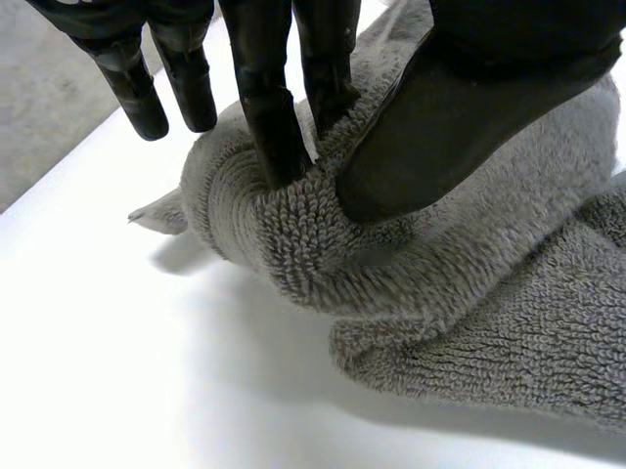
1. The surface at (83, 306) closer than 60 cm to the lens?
yep
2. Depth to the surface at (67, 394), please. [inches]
11.8 in or so.
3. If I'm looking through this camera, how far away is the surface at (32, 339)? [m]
I'd estimate 0.347 m.
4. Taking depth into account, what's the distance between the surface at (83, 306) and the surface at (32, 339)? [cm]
4.9 cm or so.
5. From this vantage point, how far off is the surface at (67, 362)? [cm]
The camera is 32.1 cm from the surface at (67, 362).
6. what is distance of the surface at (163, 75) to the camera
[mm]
754 mm from the camera.
